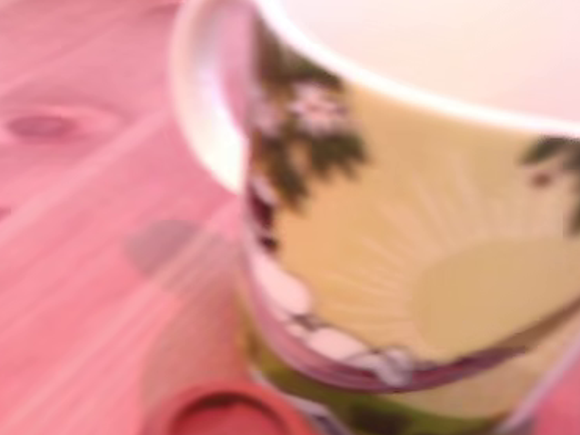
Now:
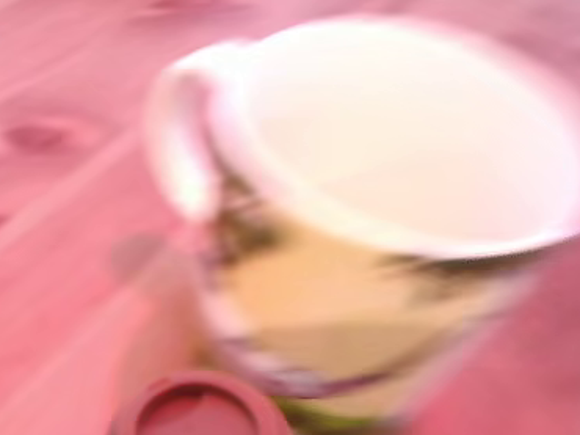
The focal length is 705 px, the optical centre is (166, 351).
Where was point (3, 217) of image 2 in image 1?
[5, 209]
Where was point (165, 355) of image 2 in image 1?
[203, 356]
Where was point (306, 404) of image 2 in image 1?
[401, 401]
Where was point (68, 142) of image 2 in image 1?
[80, 130]
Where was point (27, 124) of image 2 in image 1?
[35, 113]
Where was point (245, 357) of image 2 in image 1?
[310, 340]
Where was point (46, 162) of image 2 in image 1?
[56, 149]
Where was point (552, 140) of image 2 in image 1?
out of view
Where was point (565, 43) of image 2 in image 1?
out of view
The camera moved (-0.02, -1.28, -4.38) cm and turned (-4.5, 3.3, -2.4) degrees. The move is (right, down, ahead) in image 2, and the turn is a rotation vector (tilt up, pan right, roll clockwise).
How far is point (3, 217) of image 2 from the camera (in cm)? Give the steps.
In image 1: (5, 209)
Lens distortion: small
With the camera's turn undone = (5, 209) rotated by (4.5, -3.3, 2.4) degrees = (-34, 140)
Disparity in y = 140 - 217 = -77 px
Pixels from centre = 140 - 351 = -211 px
Depth = (focal length × move down - pixels from centre × move ahead) / disparity = (705 × (-1.28) - (-211) × (-4.38)) / (-77) = (-902.4 - 924.18) / (-77) = -1826.58 / (-77) = 23.7 cm
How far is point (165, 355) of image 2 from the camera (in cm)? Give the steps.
In image 1: (203, 356)
Lens distortion: small
With the camera's turn undone = (203, 356) rotated by (4.5, -3.3, 2.4) degrees = (163, 301)
Disparity in y = 301 - 355 = -54 px
Pixels from centre = 301 - 351 = -50 px
Depth = (focal length × move down - pixels from centre × move ahead) / disparity = (705 × (-1.28) - (-50) × (-4.38)) / (-54) = (-902.4 - 219) / (-54) = -1121.4 / (-54) = 20.8 cm
